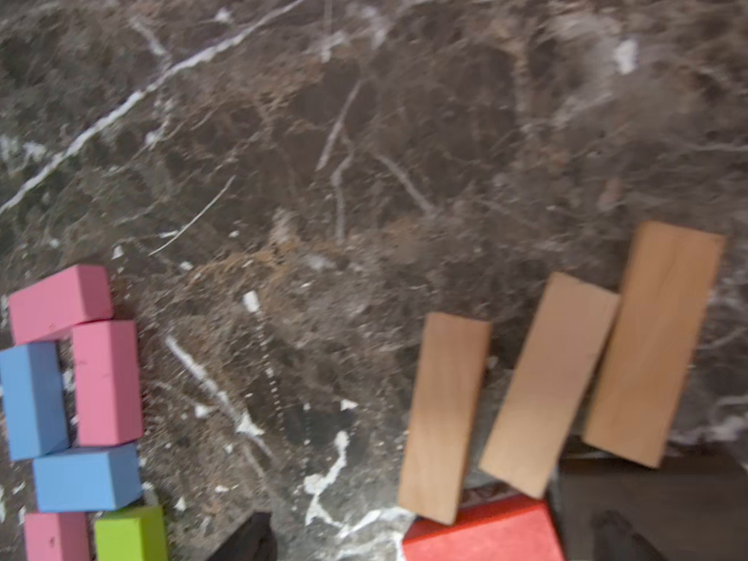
(1) If the photo is trimmed a little at a time from the bottom, which of the wooden block at (444, 415) or the red block at (483, 560) gets cut off first? Answer in JSON.
Solution: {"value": "the red block"}
(2) If the red block at (483, 560) were knocked directly away from the dark brown block at (680, 513), would it slide toward the right or left edge of the picture? Answer in JSON.
Solution: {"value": "left"}
(3) Excluding the object nearer the right edge of the view, which one remains, the dark brown block at (680, 513) or the red block at (483, 560)? Answer in JSON.
Solution: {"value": "the red block"}
